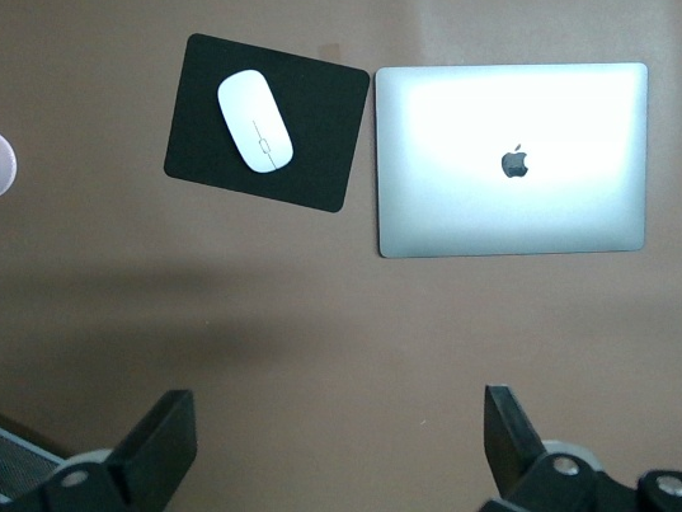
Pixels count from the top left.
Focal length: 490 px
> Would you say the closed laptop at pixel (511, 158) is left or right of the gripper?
right
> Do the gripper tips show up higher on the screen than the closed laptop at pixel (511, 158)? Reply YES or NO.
NO
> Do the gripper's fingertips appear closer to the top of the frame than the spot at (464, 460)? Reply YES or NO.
YES
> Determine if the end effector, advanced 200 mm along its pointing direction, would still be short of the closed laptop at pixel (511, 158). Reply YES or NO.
YES
